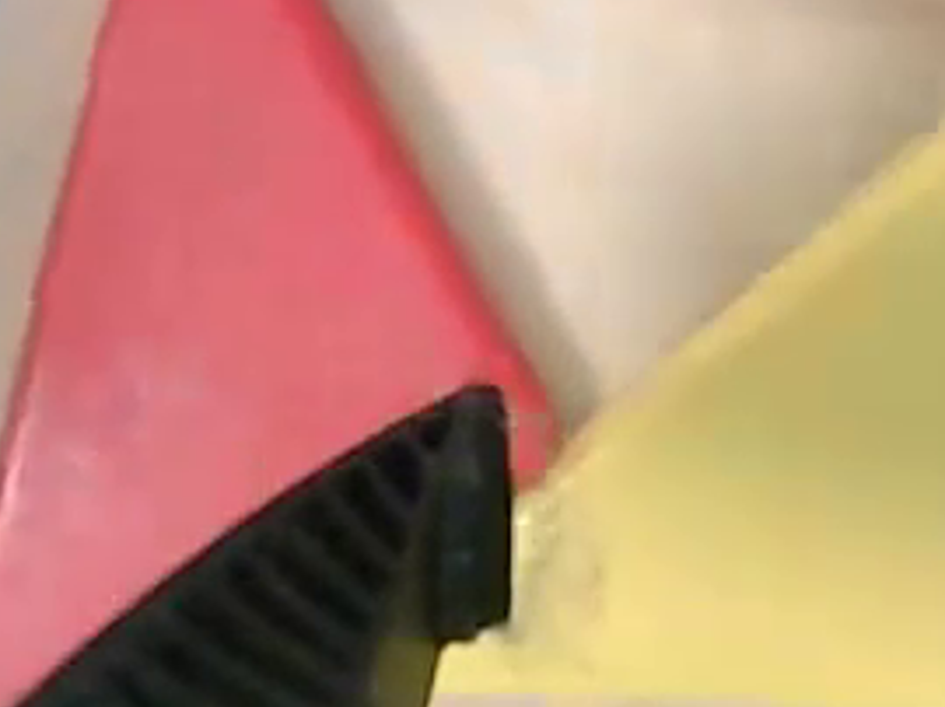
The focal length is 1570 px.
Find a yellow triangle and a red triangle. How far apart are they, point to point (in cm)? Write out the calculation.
Yellow triangle: pixel (922, 404), depth: about 13.6 cm
Red triangle: pixel (204, 316), depth: about 14.9 cm
Gap in the image plane: about 6.6 cm
Depth gap = 14.9 - 13.6 = 1.3 cm
Total distance = sqrt(gap in the image plane^2 + depth gap^2) = sqrt(6.6^2 + 1.3^2) = 6.7 cm
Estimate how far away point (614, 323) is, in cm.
14.9
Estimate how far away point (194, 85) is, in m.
0.145
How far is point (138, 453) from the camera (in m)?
0.151
